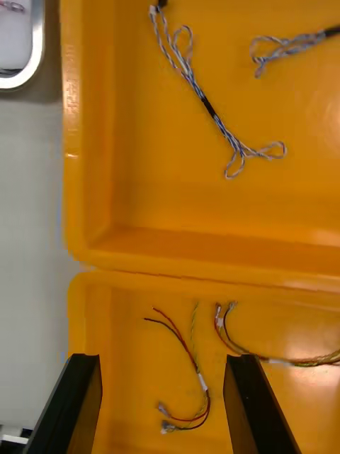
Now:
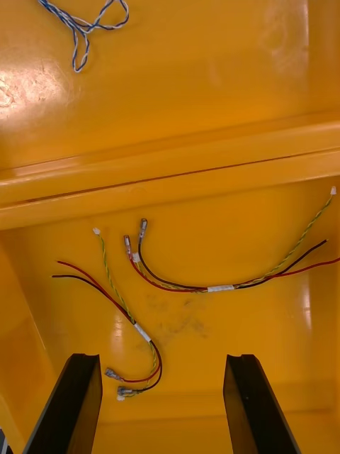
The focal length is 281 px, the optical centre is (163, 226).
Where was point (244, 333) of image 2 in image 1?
[286, 402]
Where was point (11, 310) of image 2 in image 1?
[104, 340]
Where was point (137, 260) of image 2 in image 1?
[220, 324]
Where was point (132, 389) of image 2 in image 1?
[174, 426]
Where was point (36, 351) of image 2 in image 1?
[106, 376]
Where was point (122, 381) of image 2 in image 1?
[168, 417]
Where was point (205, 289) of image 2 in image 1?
[267, 359]
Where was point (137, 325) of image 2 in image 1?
[200, 374]
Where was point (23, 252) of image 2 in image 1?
[127, 294]
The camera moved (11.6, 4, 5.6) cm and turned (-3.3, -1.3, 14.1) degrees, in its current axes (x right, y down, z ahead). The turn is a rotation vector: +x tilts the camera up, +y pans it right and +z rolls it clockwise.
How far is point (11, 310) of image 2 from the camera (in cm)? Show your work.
In image 1: (104, 340)
Lens distortion: small
Corrected for the turn = (104, 340) rotated by (3.3, 1.3, -14.1) degrees = (139, 331)
Parallax in x = 139 − 11 = 128 px
Pixels from centre = 139 − 163 = -24 px
Depth = (focal length × move right − pixels from centre × move ahead) / parallax = (281 × 11.6 − (-24) × 5.6) / 128 = (3259.6 − (-134.4)) / 128 = 3394 / 128 = 26.5 cm
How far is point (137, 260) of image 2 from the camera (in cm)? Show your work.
In image 1: (220, 324)
Lens distortion: small
Corrected for the turn = (220, 324) rotated by (3.3, 1.3, -14.1) degrees = (246, 290)
Parallax in x = 246 − 137 = 109 px
Pixels from centre = 246 − 163 = 83 px
Depth = (focal length × move right − pixels from centre × move ahead) / parallax = (281 × 11.6 − 83 × 5.6) / 109 = (3259.6 − 464.8) / 109 = 2794.8 / 109 = 25.6 cm
